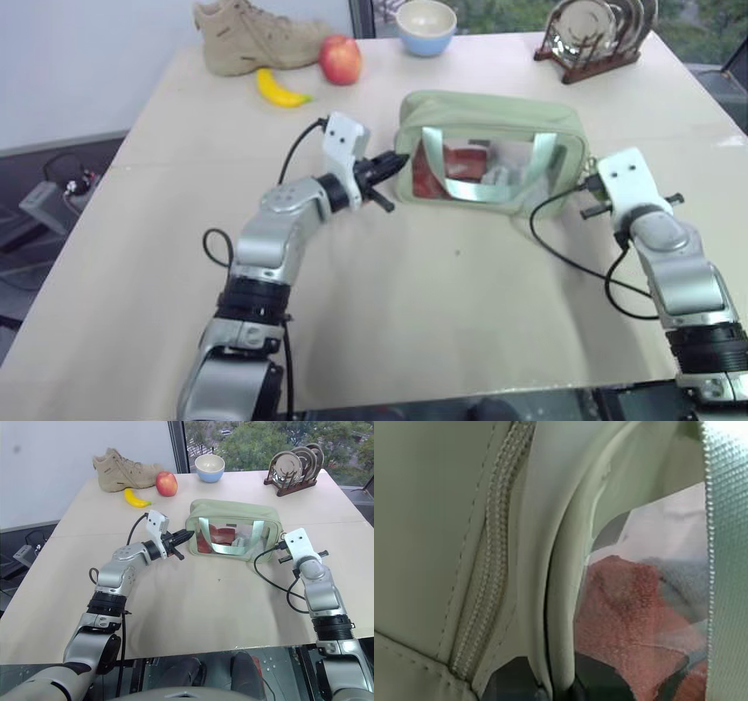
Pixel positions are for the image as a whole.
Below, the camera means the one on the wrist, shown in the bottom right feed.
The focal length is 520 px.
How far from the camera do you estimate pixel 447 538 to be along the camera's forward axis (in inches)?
4.43

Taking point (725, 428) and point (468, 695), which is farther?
point (468, 695)

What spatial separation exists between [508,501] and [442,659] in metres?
0.05

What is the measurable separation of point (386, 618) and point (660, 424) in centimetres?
8.1

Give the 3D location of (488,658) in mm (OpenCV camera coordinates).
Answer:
(-16, 22, 113)

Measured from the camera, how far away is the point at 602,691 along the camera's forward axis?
7.7cm

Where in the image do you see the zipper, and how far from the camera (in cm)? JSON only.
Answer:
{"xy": [505, 537], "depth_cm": 10.1}

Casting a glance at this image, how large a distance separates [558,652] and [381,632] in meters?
0.07

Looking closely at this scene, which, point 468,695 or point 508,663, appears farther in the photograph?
point 468,695

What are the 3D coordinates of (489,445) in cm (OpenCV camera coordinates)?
(-1.4, -2.2, 10.1)

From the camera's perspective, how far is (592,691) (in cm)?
7.7

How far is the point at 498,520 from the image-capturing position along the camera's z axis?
100 millimetres

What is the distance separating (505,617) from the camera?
10.5 cm

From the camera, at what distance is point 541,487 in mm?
84

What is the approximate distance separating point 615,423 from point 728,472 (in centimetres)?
2.4

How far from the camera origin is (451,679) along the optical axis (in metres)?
0.12

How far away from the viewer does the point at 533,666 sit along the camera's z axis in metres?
0.08

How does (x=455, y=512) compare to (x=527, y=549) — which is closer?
(x=527, y=549)
